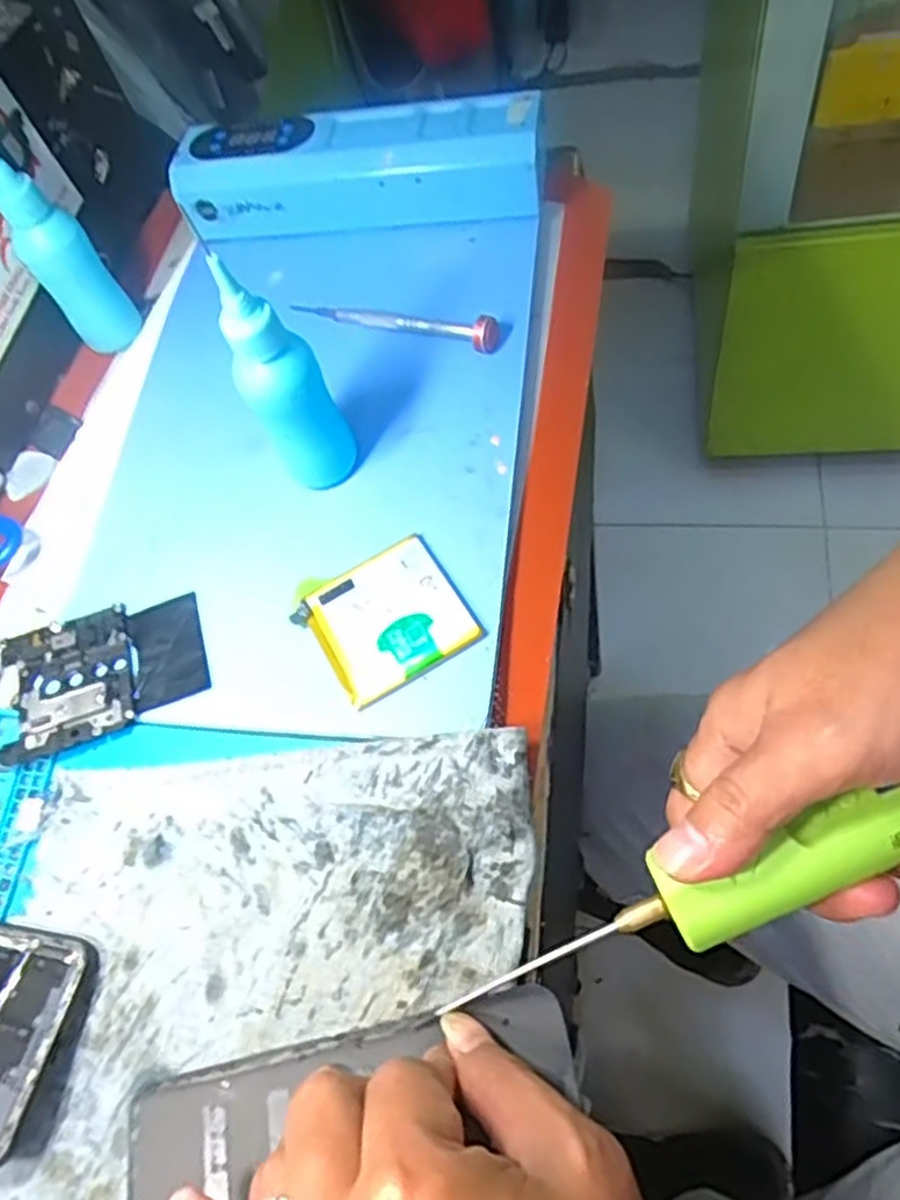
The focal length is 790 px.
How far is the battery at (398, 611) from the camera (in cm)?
33.9
